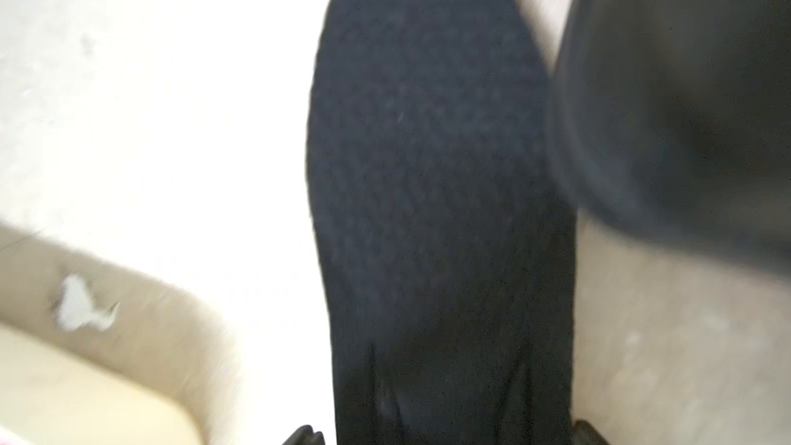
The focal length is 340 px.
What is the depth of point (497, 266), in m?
0.094
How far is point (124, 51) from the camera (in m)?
0.124
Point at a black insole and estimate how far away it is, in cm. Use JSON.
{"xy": [443, 219], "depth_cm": 9.6}
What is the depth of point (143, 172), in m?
0.124
